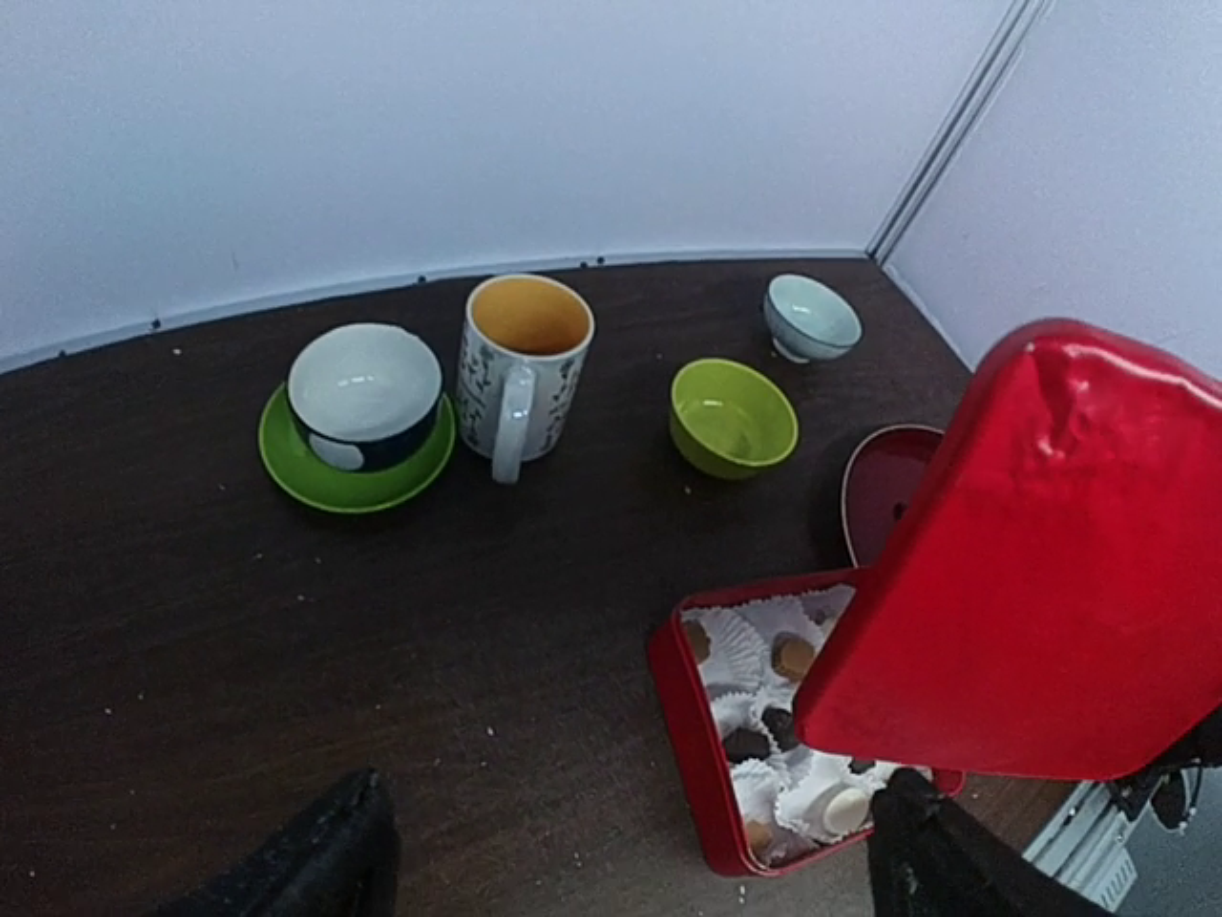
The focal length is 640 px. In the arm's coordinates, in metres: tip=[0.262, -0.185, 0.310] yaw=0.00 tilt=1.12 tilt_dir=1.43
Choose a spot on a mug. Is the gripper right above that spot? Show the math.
Mug: pixel (527, 329)
Going straight down, the gripper lands at: (491, 876)
Error right in the image ≈ -0.025 m (measured parallel to the ground, though from here the point appears right of the landing spot)
Error up in the image ≈ 0.354 m
Image right, in the arm's axes = (cos(yaw), sin(yaw)) = (cos(0.00), sin(0.00)) = (1.000, 0.000)
Image up, in the arm's axes = (-sin(yaw), cos(yaw)) = (0.000, 1.000)
Move = error right * image right + error up * image up = -0.025 * (1.000, 0.000) + 0.354 * (0.000, 1.000) = (-0.025, 0.354) m
Goal = tip + move = (0.262, -0.185) + (-0.025, 0.354) = (0.237, 0.169) m
Length of the move = sqrt((-0.025)^2 + 0.354^2) = 0.355 m
Lined up (within 0.02 m)? 0.355 >= 0.02, so no
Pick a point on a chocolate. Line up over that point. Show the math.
Chocolate: pixel (774, 721)
Going straight down, the gripper lands at: (491, 876)
Error right in the image ≈ 0.177 m
Error up in the image ≈ 0.109 m
Image right, in the arm's axes = (cos(yaw), sin(yaw)) = (cos(0.00), sin(0.00)) = (1.000, 0.000)
Image up, in the arm's axes = (-sin(yaw), cos(yaw)) = (0.000, 1.000)
Move = error right * image right + error up * image up = 0.177 * (1.000, 0.000) + 0.109 * (0.000, 1.000) = (0.177, 0.109) m
Goal = tip + move = (0.262, -0.185) + (0.177, 0.109) = (0.439, -0.076) m
Length of the move = sqrt(0.177^2 + 0.109^2) = 0.208 m
Lined up before moving (within 0.02 m)? 0.208 >= 0.02, so no
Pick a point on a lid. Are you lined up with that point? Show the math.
Lid: pixel (1028, 631)
Going straight down, the gripper lands at: (491, 876)
Error right in the image ≈ 0.135 m
Error up in the image ≈ 0.054 m
Image right, in the arm's axes = (cos(yaw), sin(yaw)) = (cos(0.00), sin(0.00)) = (1.000, 0.000)
Image up, in the arm's axes = (-sin(yaw), cos(yaw)) = (0.000, 1.000)
Move = error right * image right + error up * image up = 0.135 * (1.000, 0.000) + 0.054 * (0.000, 1.000) = (0.135, 0.054) m
Goal = tip + move = (0.262, -0.185) + (0.135, 0.054) = (0.397, -0.131) m
Length of the move = sqrt(0.135^2 + 0.054^2) = 0.145 m
Lined up (within 0.02 m)? 0.145 >= 0.02, so no
